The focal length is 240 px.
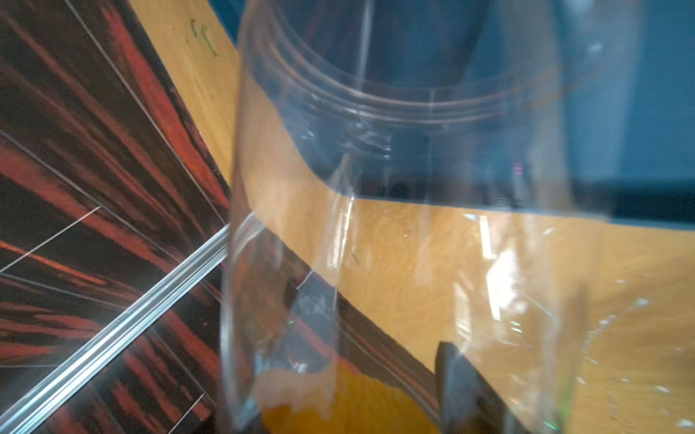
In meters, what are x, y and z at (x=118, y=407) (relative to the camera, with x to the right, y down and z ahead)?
(-0.434, 0.320, 0.443)

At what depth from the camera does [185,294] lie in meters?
0.52

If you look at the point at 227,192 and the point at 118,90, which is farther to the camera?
the point at 227,192

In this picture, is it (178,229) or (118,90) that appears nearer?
(118,90)

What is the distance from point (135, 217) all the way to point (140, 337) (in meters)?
0.26

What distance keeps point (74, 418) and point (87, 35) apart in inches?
22.80

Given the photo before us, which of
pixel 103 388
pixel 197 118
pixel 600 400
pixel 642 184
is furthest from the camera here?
pixel 103 388

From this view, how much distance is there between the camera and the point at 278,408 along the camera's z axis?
0.06 metres

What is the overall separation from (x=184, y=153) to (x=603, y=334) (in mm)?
501

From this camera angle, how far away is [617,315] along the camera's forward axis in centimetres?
11.9

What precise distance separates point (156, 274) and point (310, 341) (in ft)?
1.70

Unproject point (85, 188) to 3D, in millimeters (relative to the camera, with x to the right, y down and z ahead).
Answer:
(-345, -38, 309)

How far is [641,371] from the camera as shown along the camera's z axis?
0.435ft

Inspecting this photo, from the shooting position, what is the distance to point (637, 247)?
9.3cm

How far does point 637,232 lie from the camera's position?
0.09 meters

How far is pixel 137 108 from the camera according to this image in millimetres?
307

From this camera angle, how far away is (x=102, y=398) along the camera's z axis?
0.44 meters
